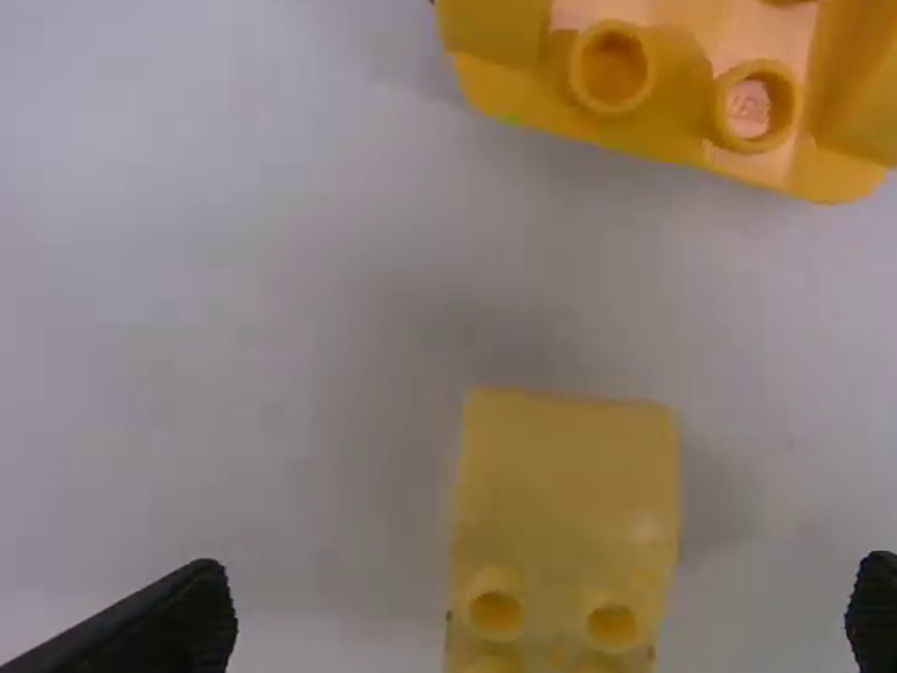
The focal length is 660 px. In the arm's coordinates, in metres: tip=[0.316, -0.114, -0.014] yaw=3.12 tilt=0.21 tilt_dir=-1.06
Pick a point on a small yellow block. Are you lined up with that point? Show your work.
Small yellow block: pixel (563, 553)
Spot straight below the gripper: (543, 593)
Error right in the picture ≈ 0.004 m
Error up in the picture ≈ 0.011 m
Picture right, in the arm's axes = (cos(yaw), sin(yaw)) = (cos(3.12), sin(3.12)) = (-1.000, 0.022)
Picture up, in the arm's axes = (-sin(yaw), cos(yaw)) = (-0.022, -1.000)
Move = error right × picture right + error up × picture up = 0.004 × (-1.000, 0.022) + 0.011 × (-0.022, -1.000) = (-0.004, -0.011) m
Target = tip + move = (0.316, -0.114) + (-0.004, -0.011) = (0.312, -0.125) m
Length of the move = √((-0.004)² + (-0.011)²) = 0.012 m
Lined up (within 0.02 m)? 0.012 < 0.02, so yes
